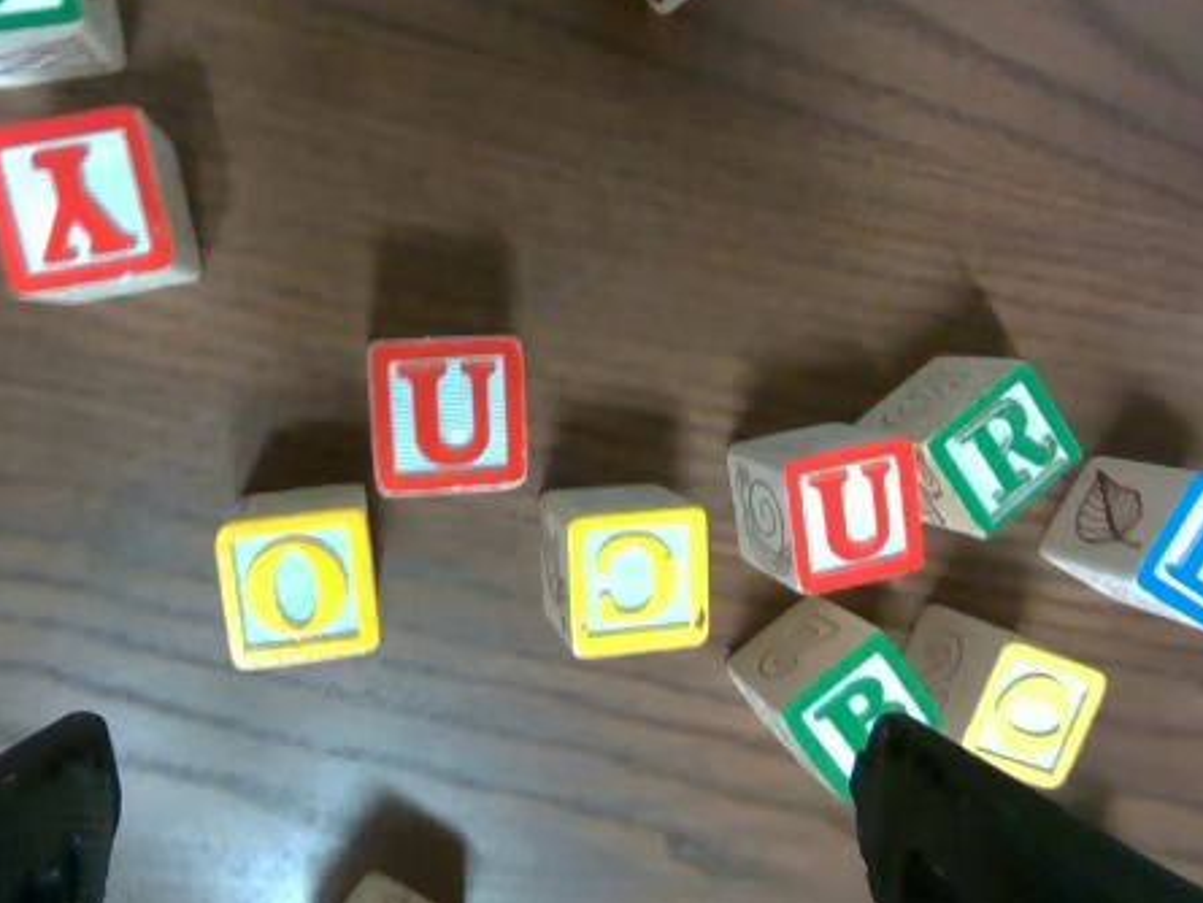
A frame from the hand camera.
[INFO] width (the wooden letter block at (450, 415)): 3.0 centimeters.
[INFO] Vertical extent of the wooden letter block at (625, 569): 3.1 centimeters.
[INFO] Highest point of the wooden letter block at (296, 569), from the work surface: 3.2 centimeters.
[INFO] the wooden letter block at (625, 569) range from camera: 18.4 centimeters.
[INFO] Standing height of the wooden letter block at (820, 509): 3.1 centimeters.
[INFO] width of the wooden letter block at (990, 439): 3.2 centimeters.
